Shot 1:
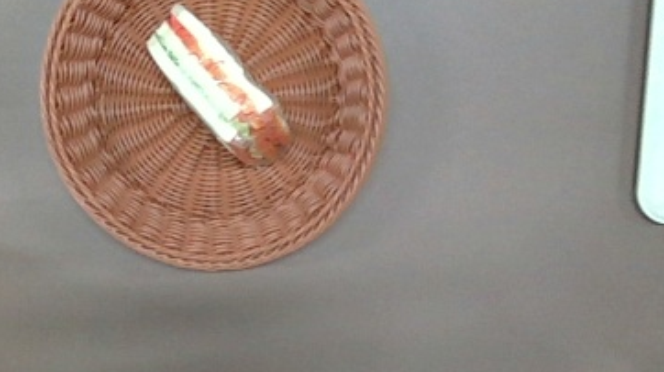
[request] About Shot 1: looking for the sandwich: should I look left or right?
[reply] left
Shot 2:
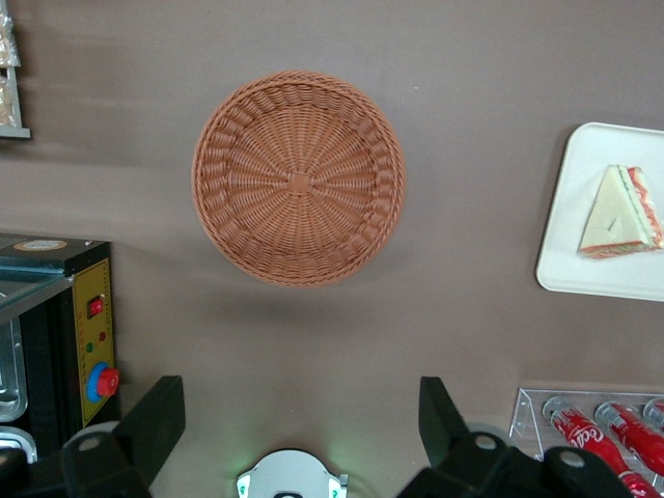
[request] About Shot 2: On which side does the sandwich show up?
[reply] right
